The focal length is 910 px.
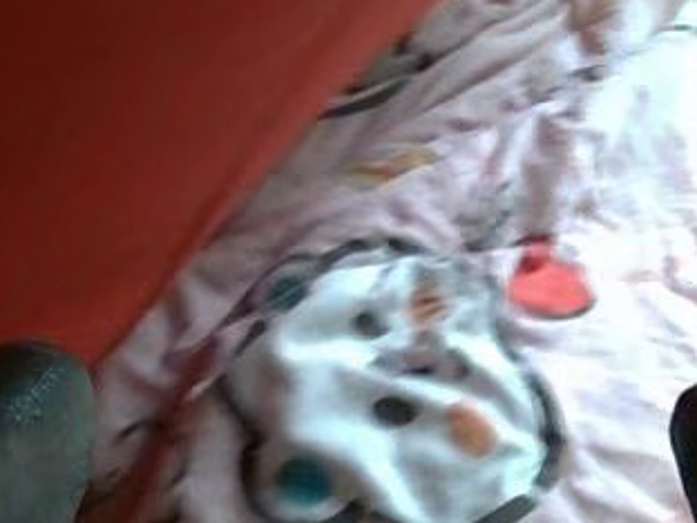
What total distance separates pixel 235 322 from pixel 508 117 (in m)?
0.264

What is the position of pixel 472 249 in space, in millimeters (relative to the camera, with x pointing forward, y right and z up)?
(536, 72, 6)

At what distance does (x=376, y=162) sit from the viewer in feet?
1.978

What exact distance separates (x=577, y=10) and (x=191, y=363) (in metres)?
0.518

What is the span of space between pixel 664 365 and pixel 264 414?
0.762 ft

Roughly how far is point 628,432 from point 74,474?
413 mm

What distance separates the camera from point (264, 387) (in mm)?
436

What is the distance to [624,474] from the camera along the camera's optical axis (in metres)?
0.441

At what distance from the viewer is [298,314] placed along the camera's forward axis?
472mm

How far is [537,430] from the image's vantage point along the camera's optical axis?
0.450 m

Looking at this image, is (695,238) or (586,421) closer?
(586,421)

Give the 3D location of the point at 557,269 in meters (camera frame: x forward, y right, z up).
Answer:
(0.546, 0.125, -0.006)

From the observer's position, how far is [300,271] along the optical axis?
504 mm

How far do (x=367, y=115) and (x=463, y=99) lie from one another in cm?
7.1

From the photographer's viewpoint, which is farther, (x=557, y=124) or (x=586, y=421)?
(x=557, y=124)

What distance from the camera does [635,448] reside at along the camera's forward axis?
45.6cm

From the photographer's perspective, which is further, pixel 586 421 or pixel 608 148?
pixel 608 148

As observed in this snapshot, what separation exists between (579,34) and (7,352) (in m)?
0.750

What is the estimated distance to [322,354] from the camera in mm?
453

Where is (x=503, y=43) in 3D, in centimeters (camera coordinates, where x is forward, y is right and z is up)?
(74.7, 12.4, 17.4)

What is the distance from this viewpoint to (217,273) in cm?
52.6
